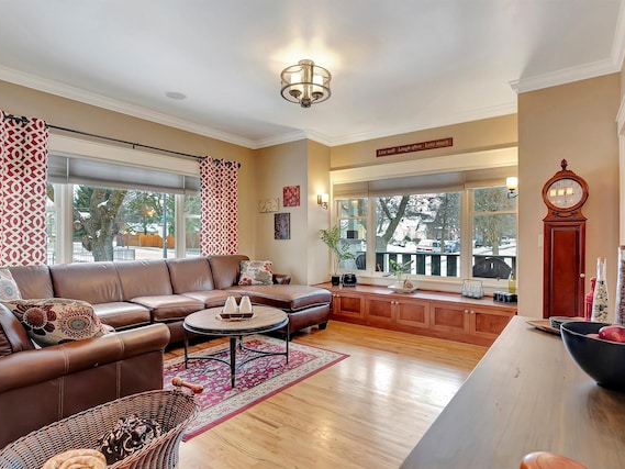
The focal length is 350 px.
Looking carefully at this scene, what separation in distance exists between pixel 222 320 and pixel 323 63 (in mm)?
2483

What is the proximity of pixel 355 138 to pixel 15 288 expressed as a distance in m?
4.50

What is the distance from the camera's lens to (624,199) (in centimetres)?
287

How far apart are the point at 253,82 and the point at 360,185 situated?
8.08 ft

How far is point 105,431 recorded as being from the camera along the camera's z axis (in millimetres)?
1602

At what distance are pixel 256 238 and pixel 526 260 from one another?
4.01m

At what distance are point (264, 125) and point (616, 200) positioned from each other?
4123mm

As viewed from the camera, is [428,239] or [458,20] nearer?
[458,20]

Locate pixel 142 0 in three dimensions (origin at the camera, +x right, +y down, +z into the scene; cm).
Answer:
(-114, -157, 235)

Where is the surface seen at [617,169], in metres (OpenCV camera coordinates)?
(2.70, -0.57, 3.04)

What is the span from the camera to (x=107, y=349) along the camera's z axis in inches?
77.2

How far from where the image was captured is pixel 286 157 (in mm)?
5542

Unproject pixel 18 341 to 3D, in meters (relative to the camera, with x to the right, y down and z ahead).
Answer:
(-1.48, 0.54, 1.77)

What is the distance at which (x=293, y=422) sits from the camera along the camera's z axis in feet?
7.73

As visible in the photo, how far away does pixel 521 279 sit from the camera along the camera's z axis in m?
3.50

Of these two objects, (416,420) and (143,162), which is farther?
(143,162)

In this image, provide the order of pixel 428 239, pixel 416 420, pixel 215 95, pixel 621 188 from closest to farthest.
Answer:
pixel 416 420 < pixel 621 188 < pixel 215 95 < pixel 428 239

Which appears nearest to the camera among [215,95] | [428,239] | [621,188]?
[621,188]

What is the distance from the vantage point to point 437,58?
3.05 meters

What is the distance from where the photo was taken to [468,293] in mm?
4323

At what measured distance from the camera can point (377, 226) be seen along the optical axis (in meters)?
5.51

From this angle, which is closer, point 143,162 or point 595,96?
point 595,96

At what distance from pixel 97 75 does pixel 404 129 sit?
377 cm
